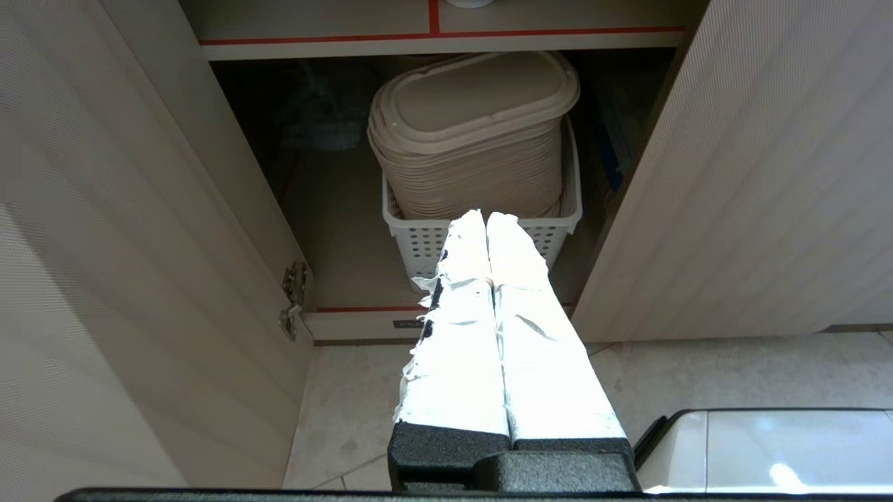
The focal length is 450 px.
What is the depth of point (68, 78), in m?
0.286
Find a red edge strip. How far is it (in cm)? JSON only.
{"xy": [646, 28], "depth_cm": 42.8}
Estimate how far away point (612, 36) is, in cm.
43.0
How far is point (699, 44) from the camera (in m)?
0.308
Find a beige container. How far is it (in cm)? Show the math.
Pixel: (466, 113)
Opposite edges: (369, 137), (560, 134)
Size in the image = sqrt((560 - 369)^2 + (137 - 134)^2) = 191 px
Real size: about 23.0 cm
Distance = focal length * real size / size in the image = 450 * 23.0 / 191 = 54.2 cm
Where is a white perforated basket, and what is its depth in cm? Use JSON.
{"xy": [420, 234], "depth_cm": 60.7}
